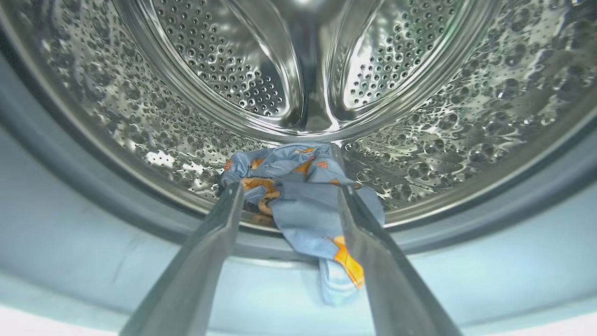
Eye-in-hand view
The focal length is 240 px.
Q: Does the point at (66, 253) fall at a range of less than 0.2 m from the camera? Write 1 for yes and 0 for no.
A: 1
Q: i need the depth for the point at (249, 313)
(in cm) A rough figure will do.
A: 16 cm
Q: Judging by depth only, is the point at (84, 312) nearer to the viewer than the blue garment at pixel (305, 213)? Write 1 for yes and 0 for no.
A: 1
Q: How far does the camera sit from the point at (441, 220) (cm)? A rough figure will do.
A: 18 cm
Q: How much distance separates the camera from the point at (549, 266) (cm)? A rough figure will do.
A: 12 cm
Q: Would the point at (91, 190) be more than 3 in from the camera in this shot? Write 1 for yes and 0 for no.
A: 1
